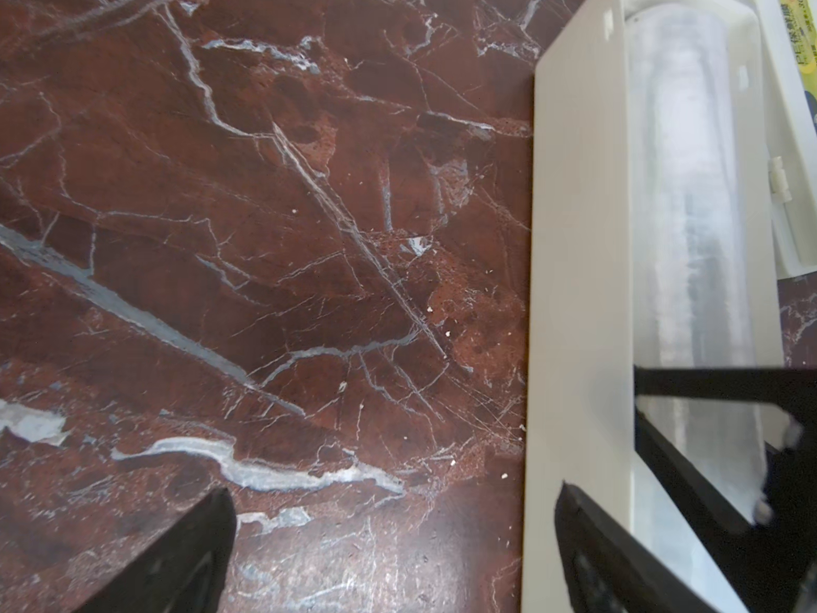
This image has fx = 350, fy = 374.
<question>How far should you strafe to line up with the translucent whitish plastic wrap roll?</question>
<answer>Right: 148 mm</answer>
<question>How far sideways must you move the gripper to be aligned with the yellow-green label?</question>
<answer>Right: 290 mm</answer>
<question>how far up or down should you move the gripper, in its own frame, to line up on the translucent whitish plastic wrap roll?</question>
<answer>Up: 16 mm</answer>
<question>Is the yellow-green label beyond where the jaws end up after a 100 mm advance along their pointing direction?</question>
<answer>Yep</answer>
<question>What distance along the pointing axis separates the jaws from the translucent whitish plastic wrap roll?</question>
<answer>Approx. 98 mm</answer>
